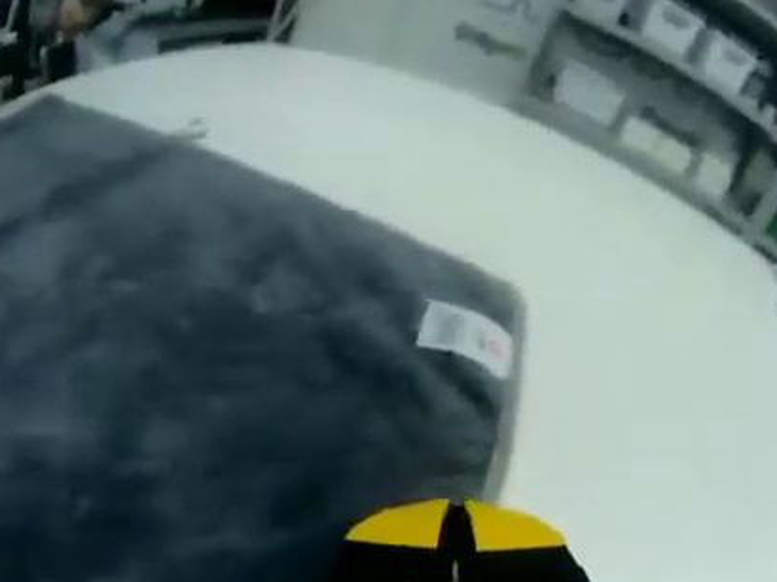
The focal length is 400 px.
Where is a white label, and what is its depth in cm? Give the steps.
Position in the image: (450, 328)
Opposite edges: (424, 320), (510, 354)
Apparent size = √((510 - 424)² + (354 - 320)²) = 92 px
Real size ≈ 4.9 cm
Depth = focal length · real size / apparent size = 400 · 4.9 / 92 = 21.3 cm
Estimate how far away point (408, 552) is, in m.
0.079
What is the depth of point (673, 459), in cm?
20.0
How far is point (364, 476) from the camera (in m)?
0.137
